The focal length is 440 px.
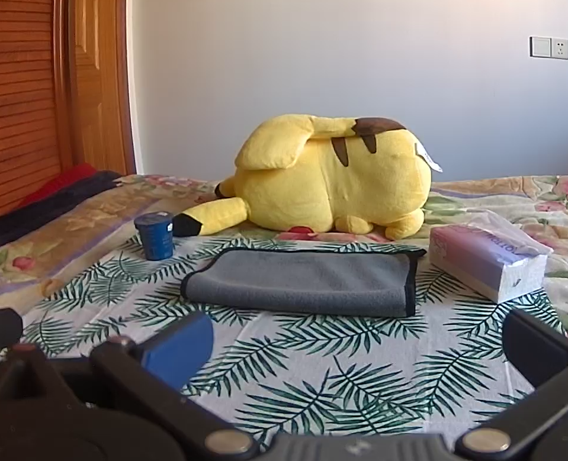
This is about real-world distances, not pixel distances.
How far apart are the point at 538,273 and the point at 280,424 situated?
0.372 m

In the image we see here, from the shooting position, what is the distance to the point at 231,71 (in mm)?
1829

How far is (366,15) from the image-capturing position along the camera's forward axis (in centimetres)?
157.3

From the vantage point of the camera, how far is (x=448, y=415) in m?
0.320

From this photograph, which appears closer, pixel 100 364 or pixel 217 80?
pixel 100 364

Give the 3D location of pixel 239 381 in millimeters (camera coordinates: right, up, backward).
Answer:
(-45, -140, -391)

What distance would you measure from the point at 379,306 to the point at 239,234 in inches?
14.82

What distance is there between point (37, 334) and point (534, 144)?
5.701ft

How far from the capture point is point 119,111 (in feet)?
6.367

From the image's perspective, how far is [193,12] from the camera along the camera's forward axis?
5.866 ft

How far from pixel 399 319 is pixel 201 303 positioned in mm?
240

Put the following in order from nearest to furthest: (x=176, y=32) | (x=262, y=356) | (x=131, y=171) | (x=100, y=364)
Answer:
(x=100, y=364), (x=262, y=356), (x=176, y=32), (x=131, y=171)

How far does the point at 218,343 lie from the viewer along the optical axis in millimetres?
456

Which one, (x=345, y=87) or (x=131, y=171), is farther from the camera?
(x=131, y=171)

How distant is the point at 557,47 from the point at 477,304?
1.449 meters

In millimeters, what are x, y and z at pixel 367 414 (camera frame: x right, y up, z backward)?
(64, -152, -333)

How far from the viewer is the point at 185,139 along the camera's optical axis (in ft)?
6.610

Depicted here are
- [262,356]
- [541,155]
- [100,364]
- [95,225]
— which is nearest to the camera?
[100,364]

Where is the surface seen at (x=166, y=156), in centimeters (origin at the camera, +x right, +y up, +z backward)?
(-58.2, 35.3, -208.0)

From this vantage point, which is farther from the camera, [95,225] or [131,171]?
[131,171]

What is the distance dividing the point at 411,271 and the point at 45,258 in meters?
0.614

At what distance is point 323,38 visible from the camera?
1660mm

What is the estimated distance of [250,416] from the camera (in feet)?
1.130
